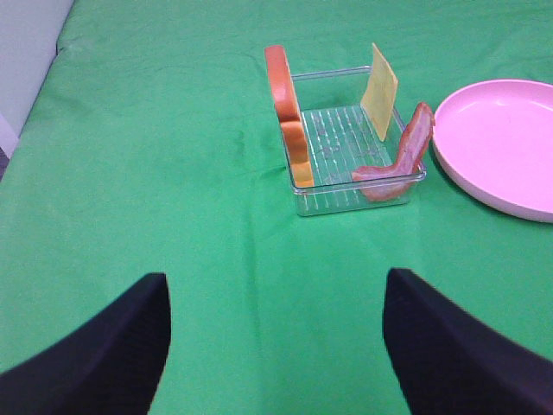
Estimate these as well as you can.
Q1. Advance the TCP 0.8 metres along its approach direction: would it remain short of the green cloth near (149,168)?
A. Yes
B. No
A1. B.

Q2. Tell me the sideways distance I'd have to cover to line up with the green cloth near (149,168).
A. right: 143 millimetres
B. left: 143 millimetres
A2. B.

